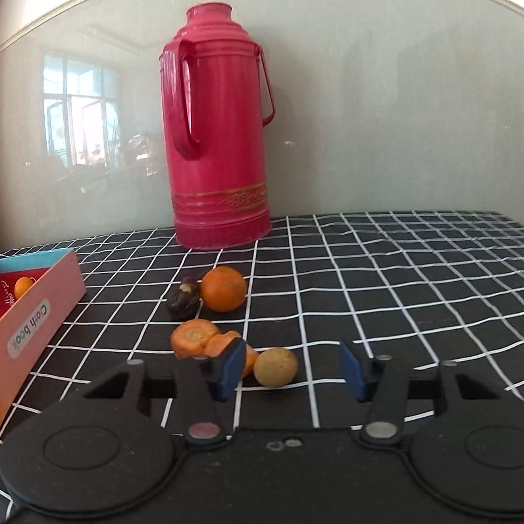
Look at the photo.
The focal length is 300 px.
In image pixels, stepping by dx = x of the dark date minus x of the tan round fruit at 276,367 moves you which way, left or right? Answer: left
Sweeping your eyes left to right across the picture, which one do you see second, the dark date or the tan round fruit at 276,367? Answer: the tan round fruit
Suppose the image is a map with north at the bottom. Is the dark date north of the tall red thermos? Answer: yes
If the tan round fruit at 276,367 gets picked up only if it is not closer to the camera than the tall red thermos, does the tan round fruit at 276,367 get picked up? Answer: no
